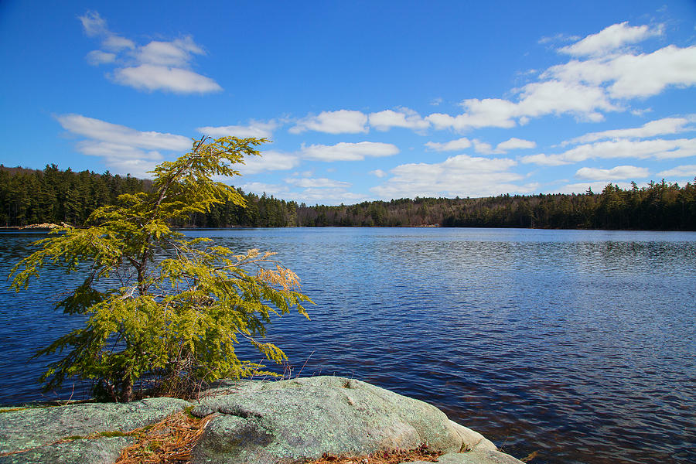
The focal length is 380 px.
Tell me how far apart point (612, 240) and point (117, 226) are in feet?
299

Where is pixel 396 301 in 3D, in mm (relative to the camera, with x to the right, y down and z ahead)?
(2843, 4117, 22156)

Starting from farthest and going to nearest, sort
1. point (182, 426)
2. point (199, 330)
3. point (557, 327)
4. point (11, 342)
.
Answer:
point (557, 327), point (11, 342), point (199, 330), point (182, 426)

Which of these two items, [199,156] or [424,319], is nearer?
[199,156]

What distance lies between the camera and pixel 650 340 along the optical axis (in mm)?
15125

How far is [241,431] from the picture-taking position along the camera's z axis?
16.6ft

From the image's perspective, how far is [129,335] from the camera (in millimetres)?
6398

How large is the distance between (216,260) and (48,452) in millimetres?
4565

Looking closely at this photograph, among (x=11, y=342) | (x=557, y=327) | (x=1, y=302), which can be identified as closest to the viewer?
(x=11, y=342)

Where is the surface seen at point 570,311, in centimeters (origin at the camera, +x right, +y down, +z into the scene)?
(1181, 421, 2002)

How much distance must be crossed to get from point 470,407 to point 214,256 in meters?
7.37

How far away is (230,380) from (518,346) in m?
11.2

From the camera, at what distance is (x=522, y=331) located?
16.4 meters

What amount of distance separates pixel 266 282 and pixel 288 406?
10.1 feet

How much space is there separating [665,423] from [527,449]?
3953 mm

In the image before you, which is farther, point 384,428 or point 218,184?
point 218,184

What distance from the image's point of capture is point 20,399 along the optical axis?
31.7ft

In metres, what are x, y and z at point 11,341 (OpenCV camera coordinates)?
(-12.84, 4.17, 14.36)

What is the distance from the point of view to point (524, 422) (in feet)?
29.2

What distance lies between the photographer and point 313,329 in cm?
1653

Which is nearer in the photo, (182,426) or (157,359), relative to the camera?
(182,426)

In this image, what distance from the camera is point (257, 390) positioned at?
6527 millimetres

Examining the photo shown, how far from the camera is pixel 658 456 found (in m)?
7.62
